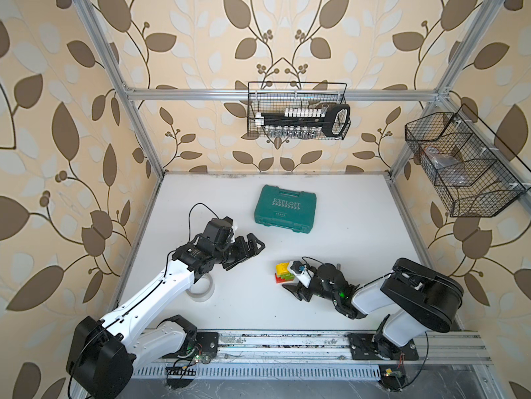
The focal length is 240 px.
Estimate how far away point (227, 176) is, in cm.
122.3
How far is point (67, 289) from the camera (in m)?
0.69
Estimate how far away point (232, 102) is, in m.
0.97
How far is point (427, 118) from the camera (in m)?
0.84
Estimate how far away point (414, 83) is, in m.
0.91
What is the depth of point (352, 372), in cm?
71.7
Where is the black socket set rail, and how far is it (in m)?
(333, 119), 0.852 m
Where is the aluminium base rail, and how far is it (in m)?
(236, 347), 0.764 m
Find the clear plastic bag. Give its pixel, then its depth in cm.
(451, 170), 71.2 cm
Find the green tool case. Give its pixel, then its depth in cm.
(295, 210), 103.2 cm
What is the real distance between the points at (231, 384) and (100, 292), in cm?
52.0
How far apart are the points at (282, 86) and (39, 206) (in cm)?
83.0
